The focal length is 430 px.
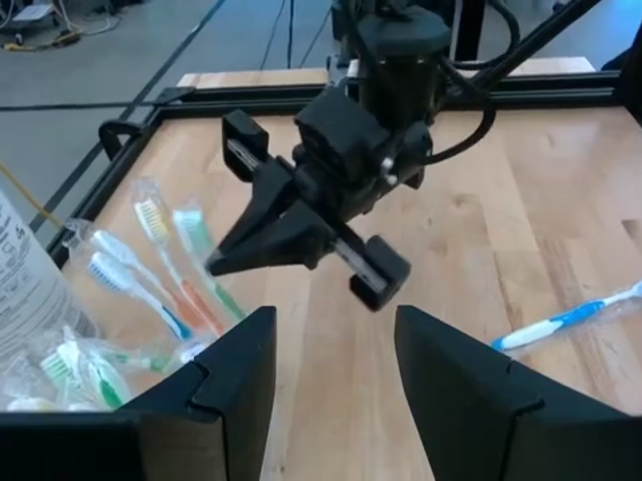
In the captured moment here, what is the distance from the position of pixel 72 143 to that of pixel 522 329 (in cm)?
262.9

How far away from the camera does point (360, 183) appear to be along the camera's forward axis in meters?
0.290

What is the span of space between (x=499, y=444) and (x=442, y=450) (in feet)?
0.071

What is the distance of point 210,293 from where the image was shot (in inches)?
12.26

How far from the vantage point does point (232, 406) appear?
61 millimetres

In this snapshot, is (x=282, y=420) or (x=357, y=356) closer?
(x=282, y=420)

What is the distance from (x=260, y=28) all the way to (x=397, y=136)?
11.680ft

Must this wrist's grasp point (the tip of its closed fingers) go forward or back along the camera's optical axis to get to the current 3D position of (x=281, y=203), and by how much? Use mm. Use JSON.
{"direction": "forward", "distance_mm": 190}

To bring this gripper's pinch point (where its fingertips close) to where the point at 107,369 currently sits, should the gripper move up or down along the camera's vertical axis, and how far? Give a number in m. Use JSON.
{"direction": "down", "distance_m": 0.042}

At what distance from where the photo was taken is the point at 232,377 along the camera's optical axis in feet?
0.222

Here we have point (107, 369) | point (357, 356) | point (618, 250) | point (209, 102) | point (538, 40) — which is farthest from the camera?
point (209, 102)

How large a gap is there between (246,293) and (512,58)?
1.629ft

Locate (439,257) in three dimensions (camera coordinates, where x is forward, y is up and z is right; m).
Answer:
(0.465, -0.018, 0.124)

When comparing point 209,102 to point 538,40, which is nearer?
point 538,40

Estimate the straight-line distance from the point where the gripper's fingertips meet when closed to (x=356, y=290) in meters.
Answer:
0.205

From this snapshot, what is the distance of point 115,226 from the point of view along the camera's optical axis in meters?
0.535

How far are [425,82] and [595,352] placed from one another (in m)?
0.269

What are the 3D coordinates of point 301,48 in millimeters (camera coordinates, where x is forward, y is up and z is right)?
(3087, 1365, -142)

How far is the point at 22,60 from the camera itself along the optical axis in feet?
11.129

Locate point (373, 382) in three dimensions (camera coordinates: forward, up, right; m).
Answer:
(0.368, -0.120, 0.044)

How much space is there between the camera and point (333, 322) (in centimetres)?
41.2

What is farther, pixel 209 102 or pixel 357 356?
pixel 209 102

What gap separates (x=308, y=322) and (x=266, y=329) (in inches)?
13.05

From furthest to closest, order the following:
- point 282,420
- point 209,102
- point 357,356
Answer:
point 209,102 > point 357,356 > point 282,420

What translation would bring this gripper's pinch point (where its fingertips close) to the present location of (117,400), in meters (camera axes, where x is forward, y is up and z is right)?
(0.084, -0.054, -0.098)

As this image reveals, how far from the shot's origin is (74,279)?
0.473 meters

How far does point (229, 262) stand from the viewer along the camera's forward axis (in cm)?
28.1
